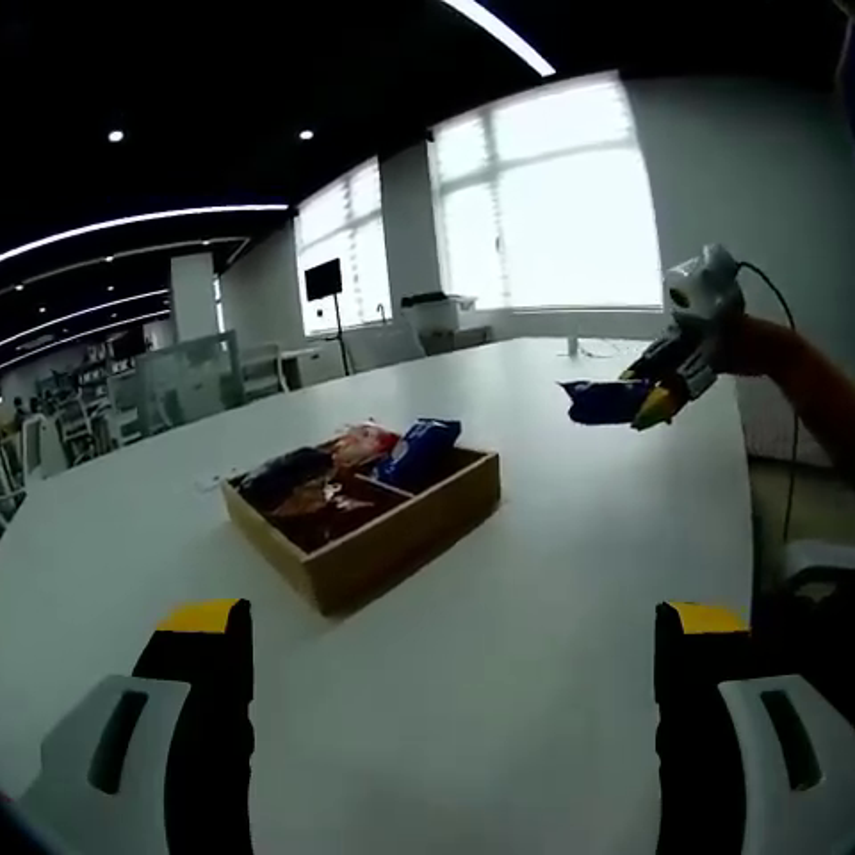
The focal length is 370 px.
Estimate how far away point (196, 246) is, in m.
4.14
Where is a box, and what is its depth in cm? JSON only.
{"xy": [339, 574], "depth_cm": 22.4}
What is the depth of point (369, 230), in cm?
328.6
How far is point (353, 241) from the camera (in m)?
3.46
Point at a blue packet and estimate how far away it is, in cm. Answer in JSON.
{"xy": [430, 437], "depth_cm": 35.8}
